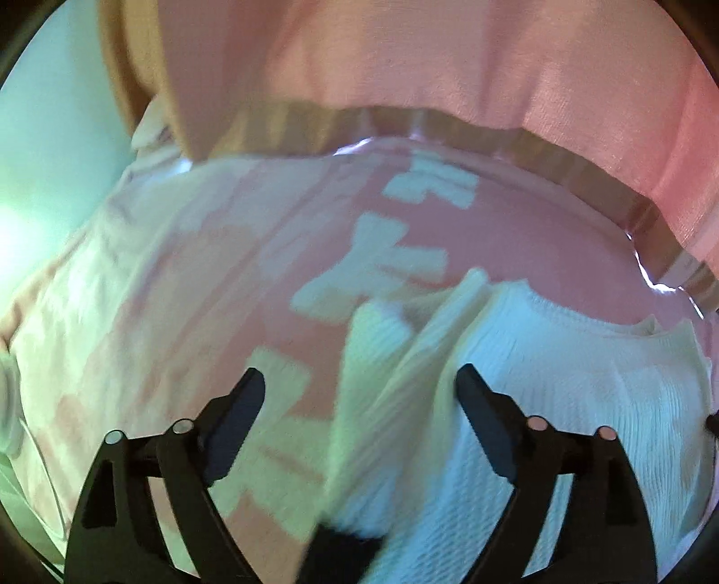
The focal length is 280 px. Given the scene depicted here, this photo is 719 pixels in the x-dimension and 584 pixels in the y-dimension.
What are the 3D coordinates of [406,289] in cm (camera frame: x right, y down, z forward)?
(3.5, -0.1, 20.1)

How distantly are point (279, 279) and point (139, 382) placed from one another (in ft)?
0.45

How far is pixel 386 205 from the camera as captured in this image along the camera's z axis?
0.25 meters

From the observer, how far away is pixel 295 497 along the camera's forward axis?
4.60 inches

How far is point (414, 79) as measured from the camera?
0.658ft

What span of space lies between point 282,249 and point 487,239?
183mm

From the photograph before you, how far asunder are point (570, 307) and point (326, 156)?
0.992ft

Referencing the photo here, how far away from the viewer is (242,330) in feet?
0.58

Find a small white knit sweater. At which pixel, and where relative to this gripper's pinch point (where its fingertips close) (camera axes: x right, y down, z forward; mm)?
[562,404], offset (139, 43, 7)

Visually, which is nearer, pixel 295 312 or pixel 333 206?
pixel 295 312

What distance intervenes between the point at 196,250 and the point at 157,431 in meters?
0.15

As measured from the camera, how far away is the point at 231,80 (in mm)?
198

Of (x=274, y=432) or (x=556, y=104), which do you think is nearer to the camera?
(x=274, y=432)

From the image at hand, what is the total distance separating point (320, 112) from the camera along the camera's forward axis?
246 mm

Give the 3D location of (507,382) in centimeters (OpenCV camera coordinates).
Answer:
(9.4, 5.8, 14.9)

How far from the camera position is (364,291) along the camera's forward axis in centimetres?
19.9

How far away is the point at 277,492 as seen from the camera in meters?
0.12
